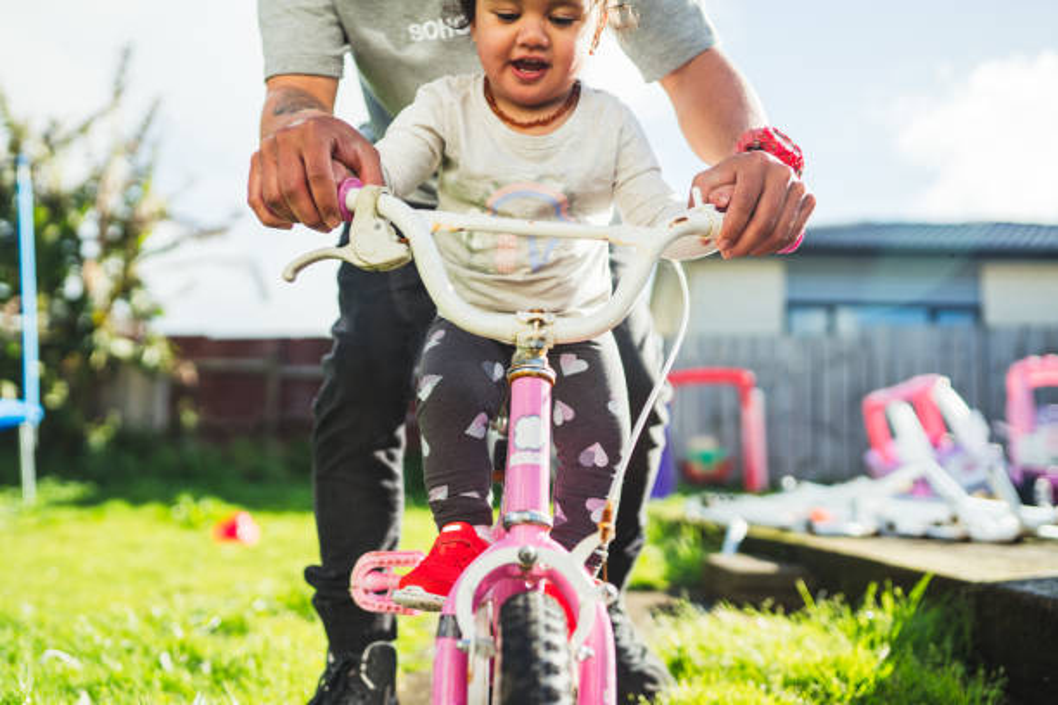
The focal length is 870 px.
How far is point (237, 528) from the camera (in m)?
5.559
